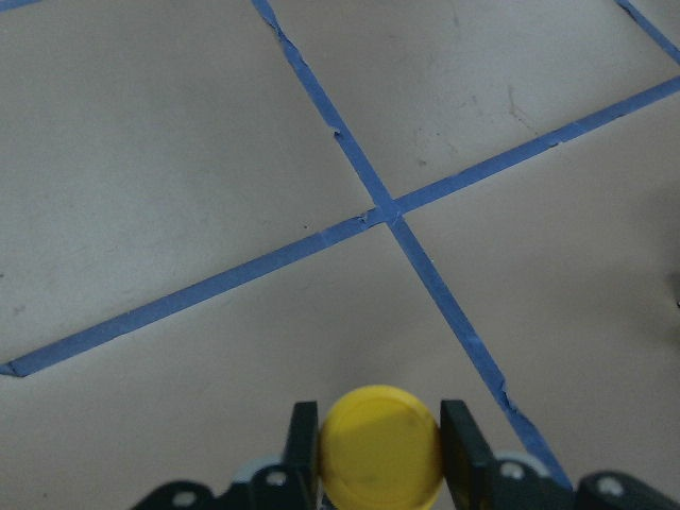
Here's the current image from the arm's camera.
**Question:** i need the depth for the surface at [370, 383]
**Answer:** 23.3 cm

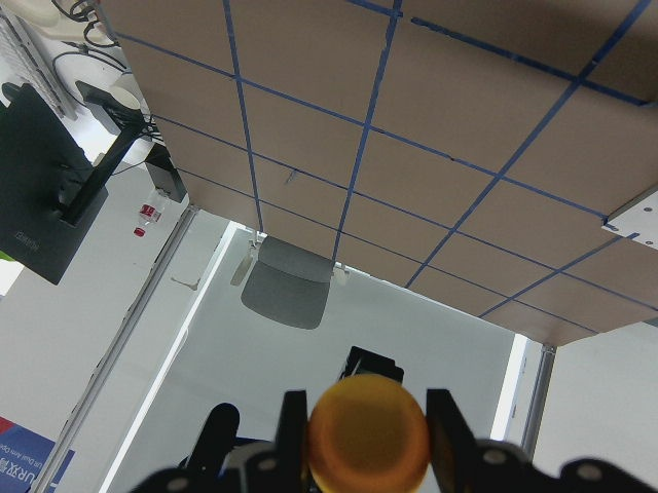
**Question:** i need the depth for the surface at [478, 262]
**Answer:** 113.0 cm

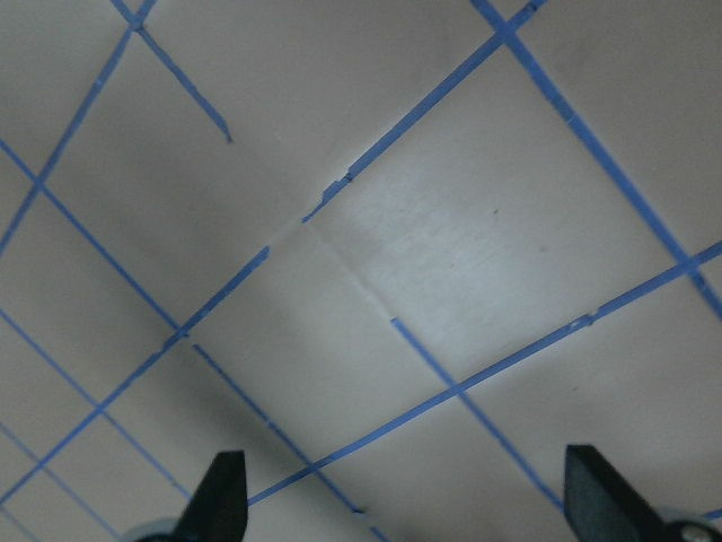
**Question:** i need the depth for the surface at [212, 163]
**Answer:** 51.3 cm

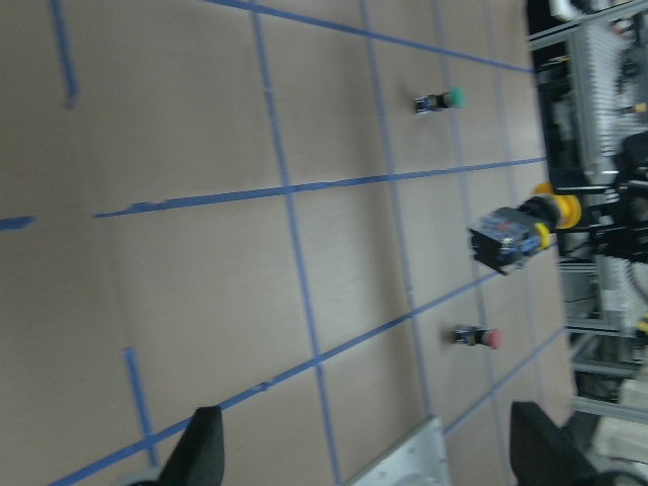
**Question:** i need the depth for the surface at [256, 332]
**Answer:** 59.3 cm

